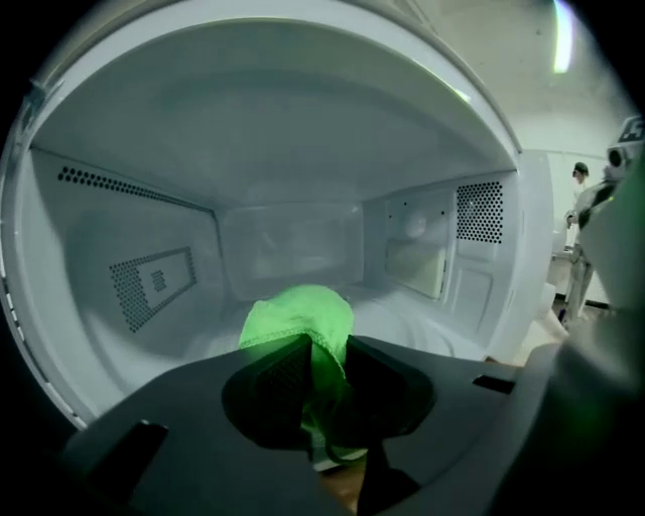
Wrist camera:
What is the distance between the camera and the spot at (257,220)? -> Its depth is about 9.9 inches.
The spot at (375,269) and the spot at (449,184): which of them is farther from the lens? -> The farther one is the spot at (375,269).
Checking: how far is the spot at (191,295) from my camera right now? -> Somewhere near 6.1 inches.
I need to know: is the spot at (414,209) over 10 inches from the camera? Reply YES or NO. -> NO
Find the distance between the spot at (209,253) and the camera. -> The depth is 8.1 inches.
